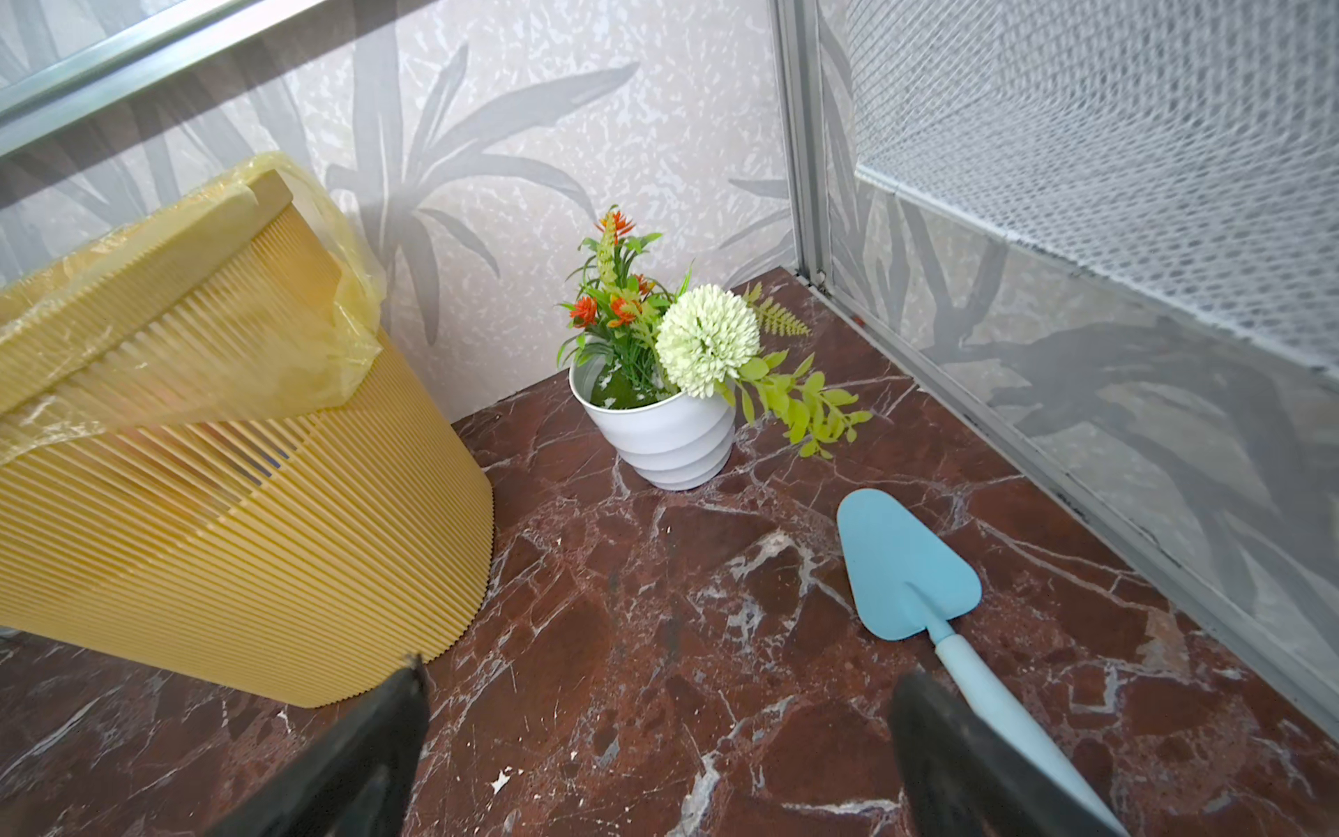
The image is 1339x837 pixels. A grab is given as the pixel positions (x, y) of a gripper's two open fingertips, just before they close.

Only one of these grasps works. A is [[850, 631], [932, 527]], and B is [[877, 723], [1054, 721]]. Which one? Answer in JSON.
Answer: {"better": "A", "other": "off_balance"}

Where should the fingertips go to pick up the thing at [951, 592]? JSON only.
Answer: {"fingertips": [[849, 617], [992, 596]]}

